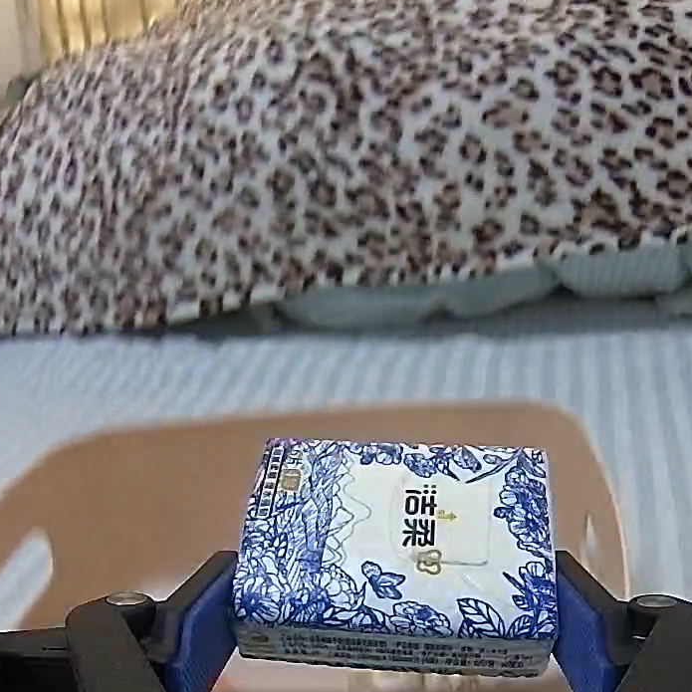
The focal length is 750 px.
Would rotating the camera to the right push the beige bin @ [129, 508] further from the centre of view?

yes

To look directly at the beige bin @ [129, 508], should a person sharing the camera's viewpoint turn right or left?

left

